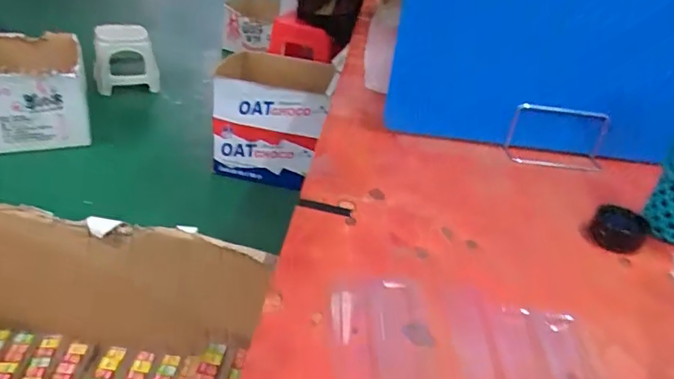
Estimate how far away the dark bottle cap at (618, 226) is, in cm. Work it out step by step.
Opposite edges: (592, 216), (644, 243)
Actual span ≈ 7.3 cm
Span in pixels = √((644 - 592)² + (243 - 216)²) = 59 px
Focal length ≈ 480 px
Depth = focal length × actual span / span in pixels = 480 × 7.3 / 59 = 59.4 cm
